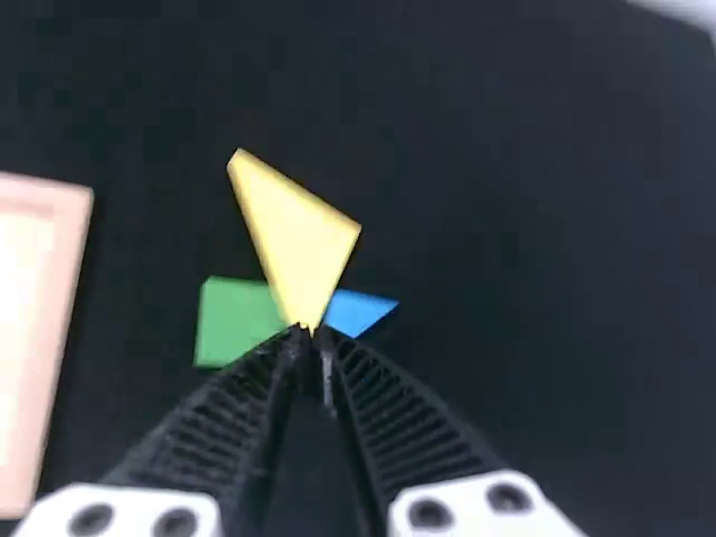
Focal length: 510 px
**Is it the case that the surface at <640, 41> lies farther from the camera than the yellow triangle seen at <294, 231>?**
yes

